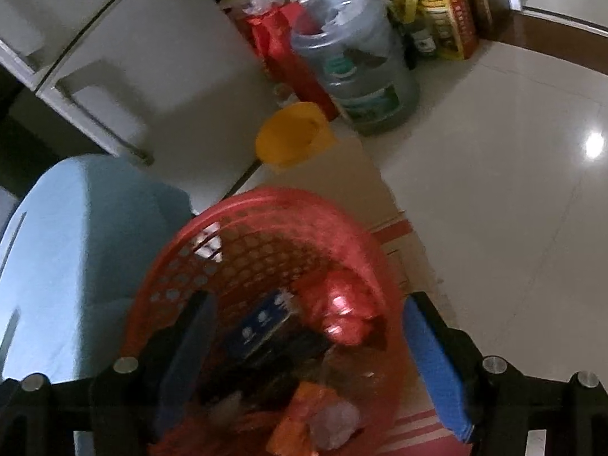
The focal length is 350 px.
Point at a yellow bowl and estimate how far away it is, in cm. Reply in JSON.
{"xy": [292, 137], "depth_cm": 89.1}
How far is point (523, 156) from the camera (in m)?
0.74
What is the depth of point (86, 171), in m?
0.40
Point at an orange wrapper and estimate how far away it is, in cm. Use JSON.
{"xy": [300, 427], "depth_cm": 22.2}
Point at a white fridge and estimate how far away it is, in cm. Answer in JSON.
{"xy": [76, 33], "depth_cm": 63.5}
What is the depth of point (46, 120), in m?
1.14
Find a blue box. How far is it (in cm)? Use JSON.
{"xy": [261, 325], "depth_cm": 30.8}
